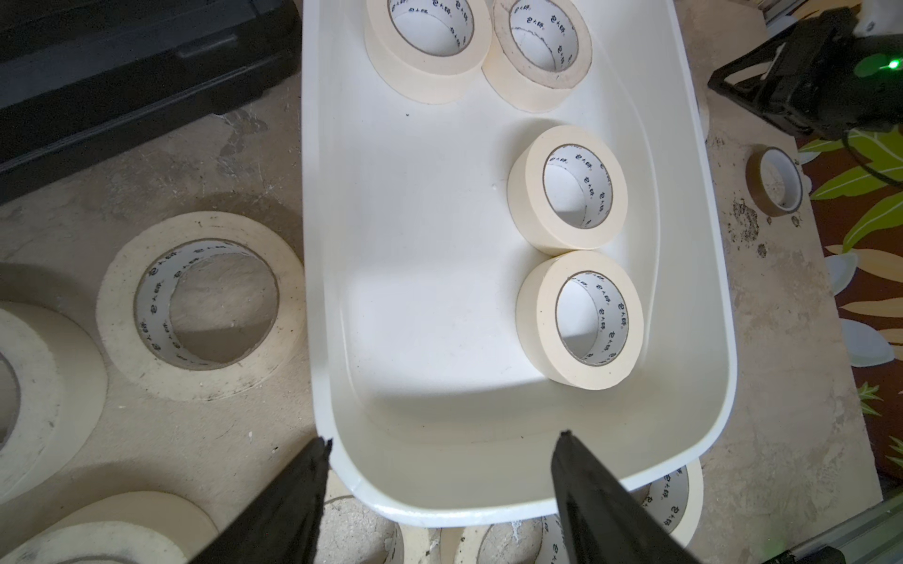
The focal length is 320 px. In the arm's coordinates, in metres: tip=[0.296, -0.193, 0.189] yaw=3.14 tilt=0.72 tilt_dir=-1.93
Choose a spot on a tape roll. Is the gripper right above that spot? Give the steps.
Tape roll: pixel (146, 351)
Where the gripper would land: (385, 386)
Offset right in the picture ≈ -0.148 m
Offset up in the picture ≈ 0.029 m
Picture right, in the arm's axes = (cos(yaw), sin(yaw)) = (cos(3.14), sin(3.14)) = (-1.000, 0.002)
Picture up, in the arm's axes = (-sin(yaw), cos(yaw)) = (-0.002, -1.000)
Move = offset right × picture right + offset up × picture up = -0.148 × (-1.000, 0.002) + 0.029 × (-0.002, -1.000) = (0.148, -0.029) m
New position = tip + move = (0.296, -0.193) + (0.148, -0.029) = (0.444, -0.222) m
Length of the move = √(0.148² + (-0.029)²) = 0.151 m
Lined up (within 0.02 m)? 0.151 ≥ 0.02, so no
